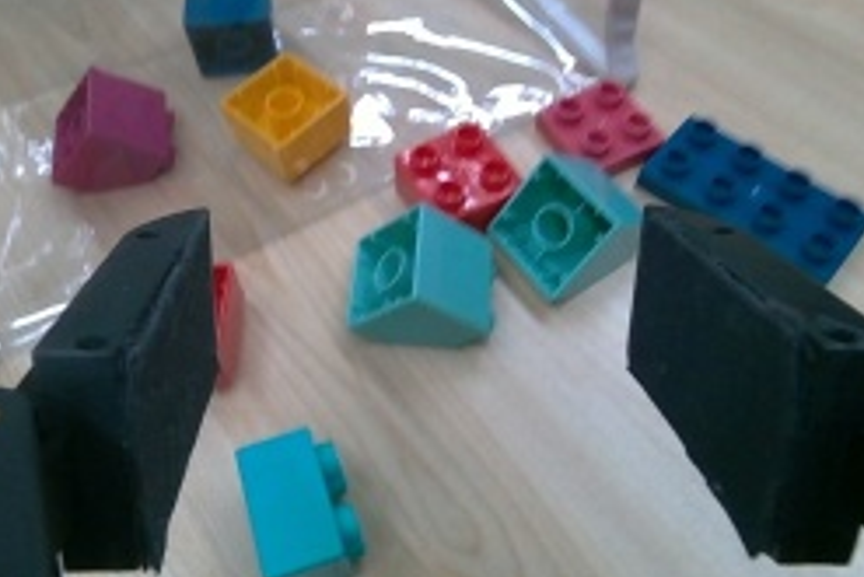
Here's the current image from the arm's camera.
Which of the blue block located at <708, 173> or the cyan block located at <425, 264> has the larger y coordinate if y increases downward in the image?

The cyan block

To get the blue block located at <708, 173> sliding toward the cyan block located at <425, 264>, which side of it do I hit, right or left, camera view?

Right

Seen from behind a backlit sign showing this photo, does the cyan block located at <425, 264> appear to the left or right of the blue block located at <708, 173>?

Right

